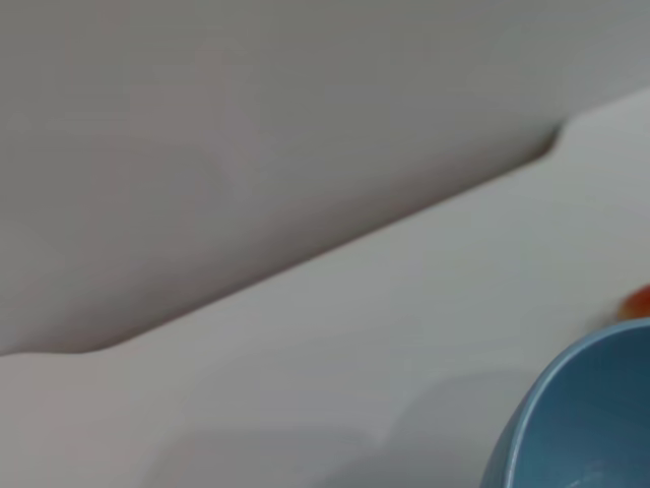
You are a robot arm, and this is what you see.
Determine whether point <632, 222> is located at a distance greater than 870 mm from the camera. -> Nope
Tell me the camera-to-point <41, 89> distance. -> ~240 mm
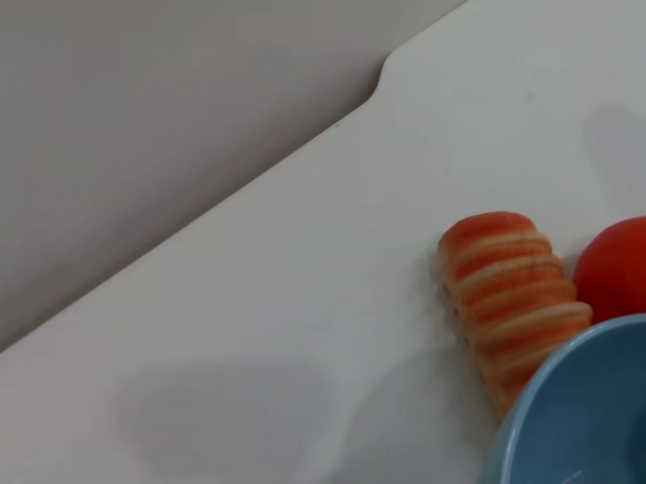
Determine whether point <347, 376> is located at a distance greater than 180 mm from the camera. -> Yep
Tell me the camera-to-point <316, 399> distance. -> ~313 mm
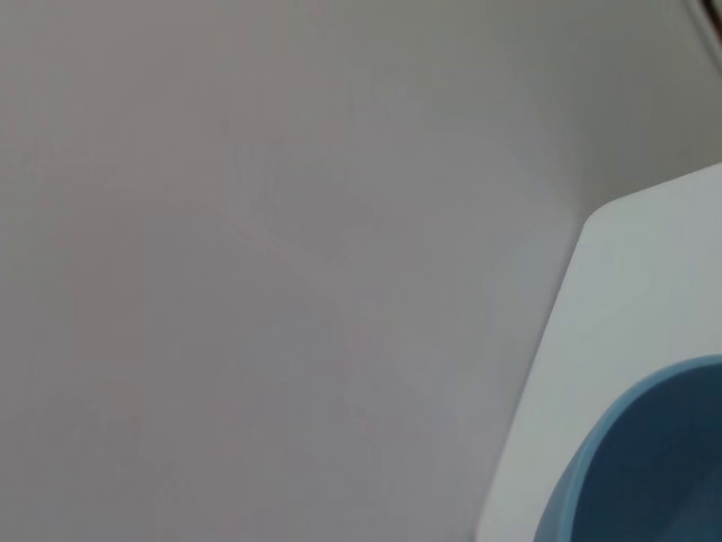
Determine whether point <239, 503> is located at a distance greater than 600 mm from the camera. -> Nope
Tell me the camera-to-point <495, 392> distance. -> ~539 mm
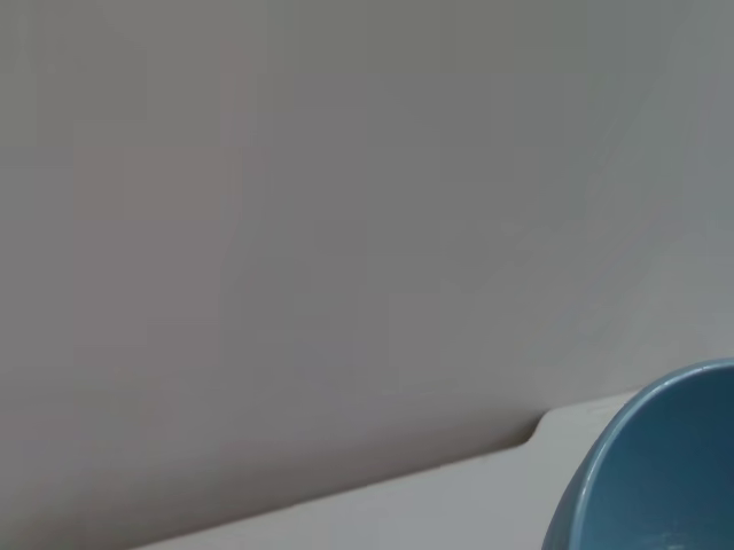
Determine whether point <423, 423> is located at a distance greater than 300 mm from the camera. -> Yep
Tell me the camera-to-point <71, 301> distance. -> ~279 mm
